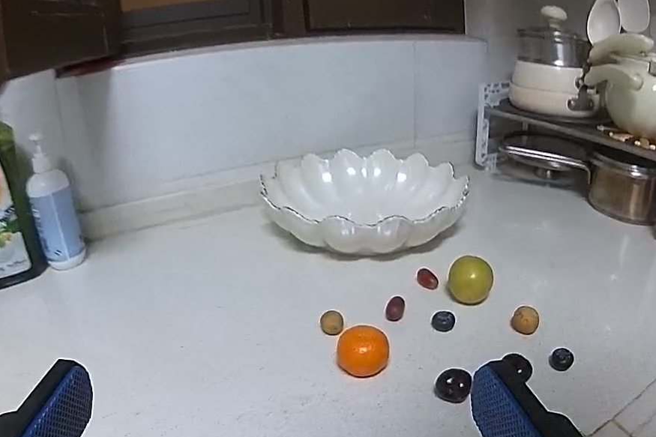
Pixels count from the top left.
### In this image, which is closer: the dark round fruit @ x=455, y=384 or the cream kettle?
The dark round fruit

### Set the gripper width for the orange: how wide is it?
4.3 centimeters

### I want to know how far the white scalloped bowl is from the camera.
70.4 centimeters

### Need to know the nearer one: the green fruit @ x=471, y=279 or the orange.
The orange

